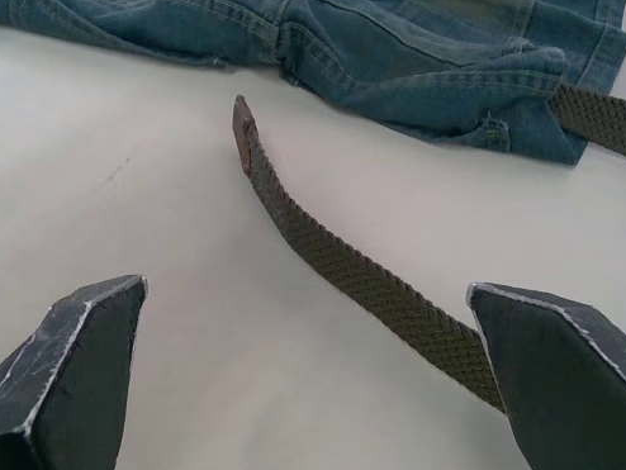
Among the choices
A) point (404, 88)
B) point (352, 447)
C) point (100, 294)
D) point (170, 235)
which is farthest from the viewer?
point (404, 88)

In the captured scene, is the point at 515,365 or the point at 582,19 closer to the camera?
the point at 515,365

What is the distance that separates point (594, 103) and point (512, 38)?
0.264 feet

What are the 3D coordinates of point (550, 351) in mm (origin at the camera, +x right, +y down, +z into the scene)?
(36, 18, 79)

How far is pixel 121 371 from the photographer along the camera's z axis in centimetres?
8.2

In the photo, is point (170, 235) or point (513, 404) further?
point (170, 235)

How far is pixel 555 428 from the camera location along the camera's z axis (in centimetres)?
7.8

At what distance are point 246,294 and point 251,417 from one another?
5.1 centimetres

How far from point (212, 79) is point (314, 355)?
0.635ft

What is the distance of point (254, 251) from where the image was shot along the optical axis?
0.703 feet

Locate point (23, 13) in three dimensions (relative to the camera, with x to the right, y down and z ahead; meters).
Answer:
(-0.194, -0.148, 0.318)

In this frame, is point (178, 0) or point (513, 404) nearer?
point (513, 404)

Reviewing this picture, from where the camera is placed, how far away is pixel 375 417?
0.168 m

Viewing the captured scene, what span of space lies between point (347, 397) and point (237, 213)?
0.098 meters

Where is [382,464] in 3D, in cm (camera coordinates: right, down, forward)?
(2.1, 7.2, 15.6)

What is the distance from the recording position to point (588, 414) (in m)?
0.070

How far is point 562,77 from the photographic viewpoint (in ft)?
0.972

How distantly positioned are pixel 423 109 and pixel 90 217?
18.7 centimetres

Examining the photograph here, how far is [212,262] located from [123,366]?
0.124 m

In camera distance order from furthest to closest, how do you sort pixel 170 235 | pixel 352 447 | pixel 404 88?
1. pixel 404 88
2. pixel 170 235
3. pixel 352 447

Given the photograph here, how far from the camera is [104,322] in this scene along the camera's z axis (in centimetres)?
7.5

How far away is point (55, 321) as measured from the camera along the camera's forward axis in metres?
0.069

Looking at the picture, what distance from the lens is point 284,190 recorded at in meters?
0.224
